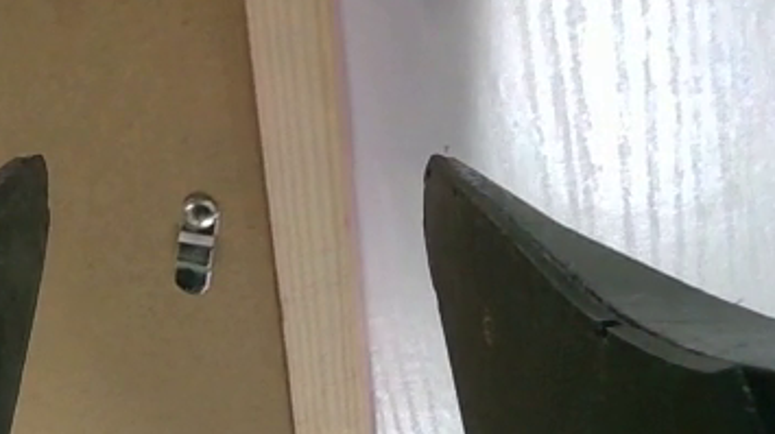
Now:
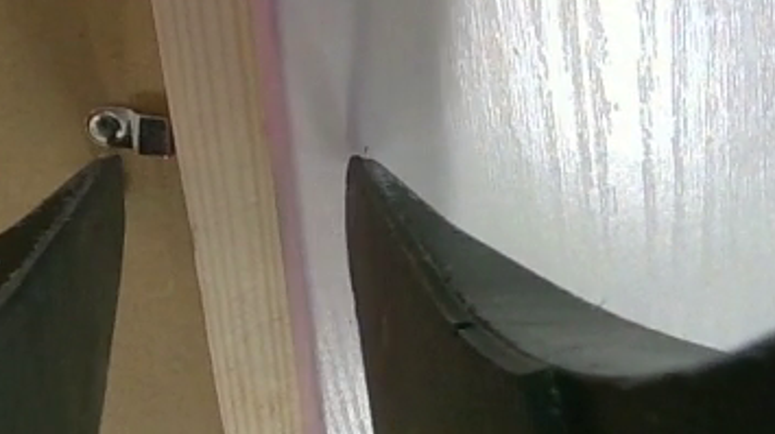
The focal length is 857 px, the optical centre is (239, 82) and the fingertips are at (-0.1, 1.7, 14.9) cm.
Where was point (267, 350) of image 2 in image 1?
[342, 402]
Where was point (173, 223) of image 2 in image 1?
[255, 294]
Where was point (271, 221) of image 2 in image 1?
[350, 294]
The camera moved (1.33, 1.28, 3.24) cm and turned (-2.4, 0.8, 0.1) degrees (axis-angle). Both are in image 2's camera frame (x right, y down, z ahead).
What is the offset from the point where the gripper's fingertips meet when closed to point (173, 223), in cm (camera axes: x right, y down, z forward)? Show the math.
Same point in image 1: (255, 294)
Lens distortion: small
With the camera's turn undone = (255, 294) rotated by (2.4, -0.8, -0.1) degrees = (243, 256)
Disparity in x = 243 - 173 = 70 px
Pixels from centre = 243 - 239 = 4 px
Depth = (focal length * move right - pixels from centre * move ahead) / disparity = (857 * 1.33 - 4 * 3.24) / 70 = (1139.81 - 12.96) / 70 = 1126.85 / 70 = 16.1 cm
Right of the camera = (x - centre x) * depth / focal length = (173 - 239) * 16.1 / 857 = -1.2 cm
Down from the camera = (y - centre y) * depth / focal length = (223 - 82) * 16.1 / 857 = 2.6 cm
From the fingertips = (right, down, depth) - fingertips = (-1.2, 2.6, 16.1) - (-0.1, 1.7, 14.9) = (-1.1, 0.9, 1.2) cm
Would the fingertips close on that exact spot? maybe
